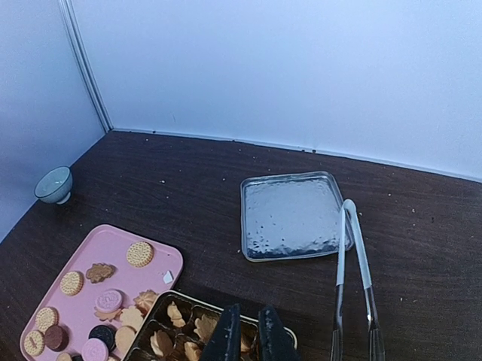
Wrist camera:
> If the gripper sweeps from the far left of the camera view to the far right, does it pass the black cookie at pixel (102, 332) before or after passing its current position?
before
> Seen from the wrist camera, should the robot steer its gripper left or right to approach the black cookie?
left
